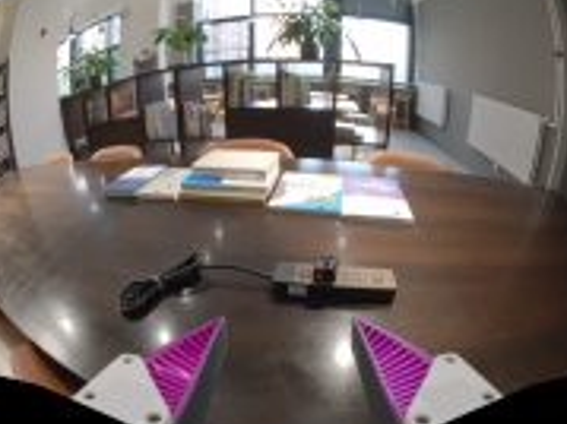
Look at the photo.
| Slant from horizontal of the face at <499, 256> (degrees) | 0 |
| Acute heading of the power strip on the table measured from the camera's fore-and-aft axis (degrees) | 83 |
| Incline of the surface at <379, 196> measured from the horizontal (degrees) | 1 |
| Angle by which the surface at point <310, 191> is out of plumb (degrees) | 89 |
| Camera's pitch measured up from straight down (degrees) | 61 |
